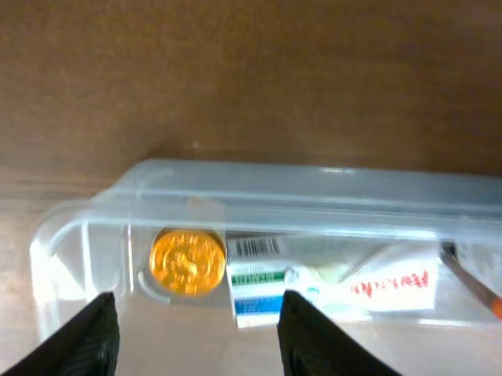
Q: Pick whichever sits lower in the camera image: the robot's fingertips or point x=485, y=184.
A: the robot's fingertips
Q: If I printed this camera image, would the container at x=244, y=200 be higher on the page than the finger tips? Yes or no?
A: yes
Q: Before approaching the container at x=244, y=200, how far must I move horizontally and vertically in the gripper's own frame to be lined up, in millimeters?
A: 28 millimeters to the right / 31 millimeters down
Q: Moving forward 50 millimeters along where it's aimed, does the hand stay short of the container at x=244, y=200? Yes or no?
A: yes
